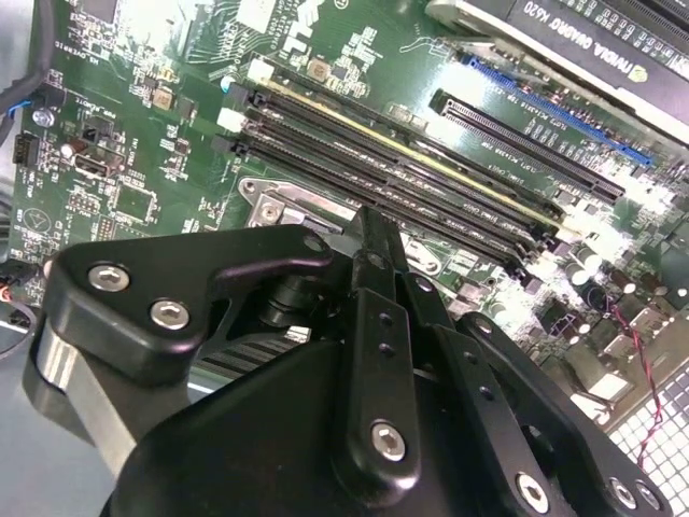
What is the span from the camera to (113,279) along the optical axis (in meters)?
0.07

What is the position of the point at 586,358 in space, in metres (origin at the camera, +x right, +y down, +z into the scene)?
(0.129, 0.054, 0.224)

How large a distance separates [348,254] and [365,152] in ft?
0.23

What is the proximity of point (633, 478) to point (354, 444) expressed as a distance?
6.1cm

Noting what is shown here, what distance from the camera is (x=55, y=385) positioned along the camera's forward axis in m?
0.07

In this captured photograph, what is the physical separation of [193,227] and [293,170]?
5.8cm

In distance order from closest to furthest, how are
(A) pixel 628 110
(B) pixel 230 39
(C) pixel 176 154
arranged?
1. (A) pixel 628 110
2. (B) pixel 230 39
3. (C) pixel 176 154

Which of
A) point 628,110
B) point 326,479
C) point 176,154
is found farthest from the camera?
point 176,154

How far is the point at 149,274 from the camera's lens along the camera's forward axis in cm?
7.6

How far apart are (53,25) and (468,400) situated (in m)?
0.19

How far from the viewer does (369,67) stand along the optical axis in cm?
16.8

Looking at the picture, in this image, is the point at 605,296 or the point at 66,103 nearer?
the point at 66,103

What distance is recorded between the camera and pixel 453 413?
0.08m

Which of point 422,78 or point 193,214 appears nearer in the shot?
point 422,78

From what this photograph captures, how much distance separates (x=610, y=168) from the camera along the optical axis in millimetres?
188

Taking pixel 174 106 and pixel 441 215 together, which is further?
pixel 441 215

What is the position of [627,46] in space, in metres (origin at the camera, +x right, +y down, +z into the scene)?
(0.069, -0.051, 0.102)

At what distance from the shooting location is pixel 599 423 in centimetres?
22.2

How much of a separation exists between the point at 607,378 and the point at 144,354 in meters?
0.22

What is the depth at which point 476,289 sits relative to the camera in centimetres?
21.2

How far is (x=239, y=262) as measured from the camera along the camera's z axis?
9.1 cm

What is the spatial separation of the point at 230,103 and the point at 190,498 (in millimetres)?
141

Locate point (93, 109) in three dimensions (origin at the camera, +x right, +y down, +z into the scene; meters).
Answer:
(-0.104, -0.061, 0.175)
